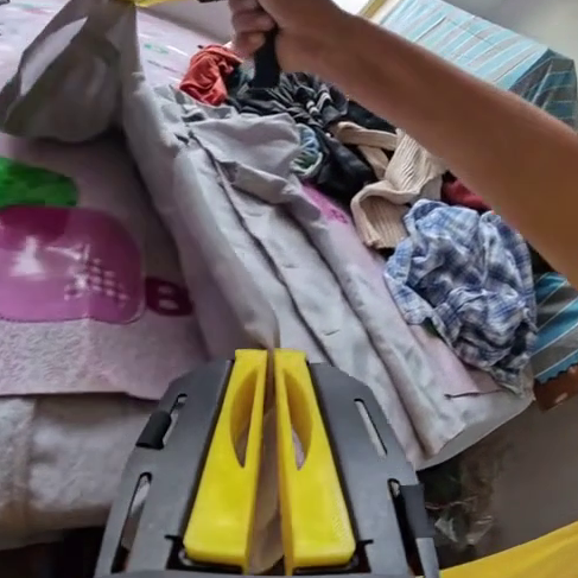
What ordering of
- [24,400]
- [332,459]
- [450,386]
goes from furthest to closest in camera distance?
[450,386], [24,400], [332,459]

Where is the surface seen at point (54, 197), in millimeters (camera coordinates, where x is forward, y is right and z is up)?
(303, -247, 110)

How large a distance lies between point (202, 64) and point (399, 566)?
1112 mm

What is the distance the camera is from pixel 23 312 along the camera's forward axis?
0.211m

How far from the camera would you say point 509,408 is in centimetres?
84.6

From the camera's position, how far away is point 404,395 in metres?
0.443

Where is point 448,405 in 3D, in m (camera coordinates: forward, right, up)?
(0.462, 0.248, -0.167)

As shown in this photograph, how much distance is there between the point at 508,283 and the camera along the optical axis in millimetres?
786

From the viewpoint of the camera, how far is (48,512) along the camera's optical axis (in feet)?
0.487

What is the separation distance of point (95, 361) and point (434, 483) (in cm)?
170.9

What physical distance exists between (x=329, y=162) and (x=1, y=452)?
2.922ft

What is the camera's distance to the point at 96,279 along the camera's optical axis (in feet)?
0.883

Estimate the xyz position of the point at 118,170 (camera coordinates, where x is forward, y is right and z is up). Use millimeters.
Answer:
(390, -214, 162)

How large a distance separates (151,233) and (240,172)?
0.772 ft

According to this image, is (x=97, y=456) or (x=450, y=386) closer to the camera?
(x=97, y=456)

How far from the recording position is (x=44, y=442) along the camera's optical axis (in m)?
0.168

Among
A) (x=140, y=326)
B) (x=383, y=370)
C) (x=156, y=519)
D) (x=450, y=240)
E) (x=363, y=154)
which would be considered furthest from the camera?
(x=363, y=154)

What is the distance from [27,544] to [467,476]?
191.4 centimetres

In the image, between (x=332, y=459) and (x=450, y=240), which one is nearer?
(x=332, y=459)

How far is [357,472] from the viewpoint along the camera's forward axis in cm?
7.2

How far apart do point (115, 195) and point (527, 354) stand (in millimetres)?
1059

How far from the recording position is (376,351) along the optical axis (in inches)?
18.81

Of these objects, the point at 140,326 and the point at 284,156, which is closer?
the point at 140,326
